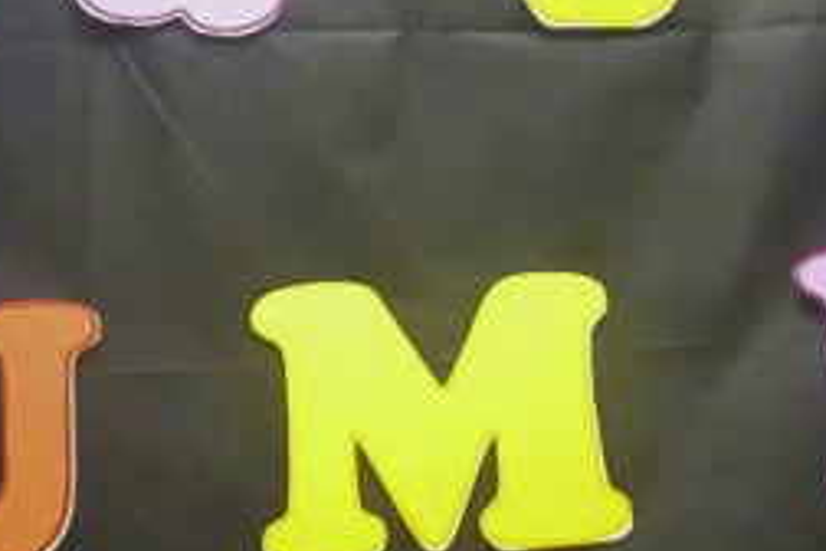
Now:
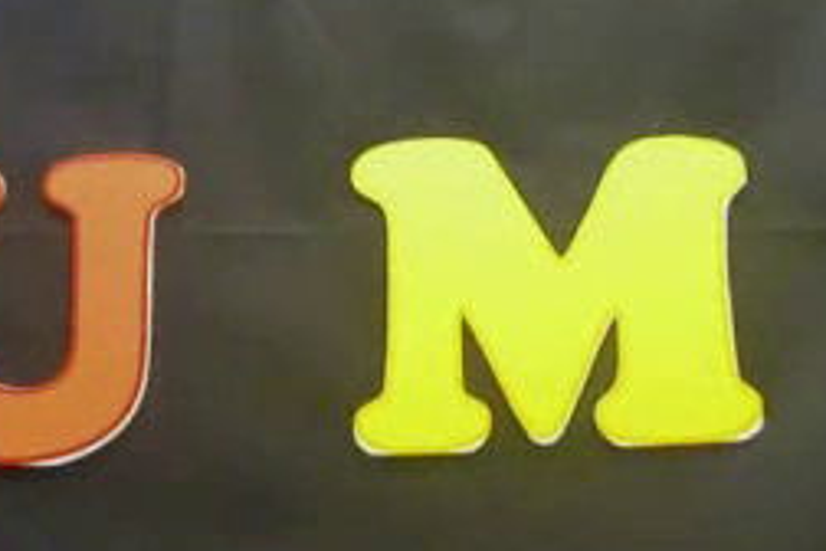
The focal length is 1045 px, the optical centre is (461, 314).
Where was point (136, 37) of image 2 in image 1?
[52, 191]
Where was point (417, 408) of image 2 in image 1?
[320, 524]
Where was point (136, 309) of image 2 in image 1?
[60, 443]
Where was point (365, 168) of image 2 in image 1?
[264, 312]
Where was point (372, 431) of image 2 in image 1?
[279, 546]
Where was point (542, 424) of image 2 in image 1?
[433, 535]
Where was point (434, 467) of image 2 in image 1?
out of view
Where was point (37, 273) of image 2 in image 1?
out of view
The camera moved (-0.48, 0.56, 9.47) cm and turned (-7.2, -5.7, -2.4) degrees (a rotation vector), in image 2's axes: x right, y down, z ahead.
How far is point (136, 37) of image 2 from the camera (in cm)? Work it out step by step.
Match in image 1: (52, 191)
Lens distortion: too large to triangulate
Estimated depth ≈ 86.1 cm
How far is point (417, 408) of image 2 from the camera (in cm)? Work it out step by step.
Match in image 1: (320, 524)
Lens distortion: too large to triangulate
Estimated depth ≈ 84.9 cm
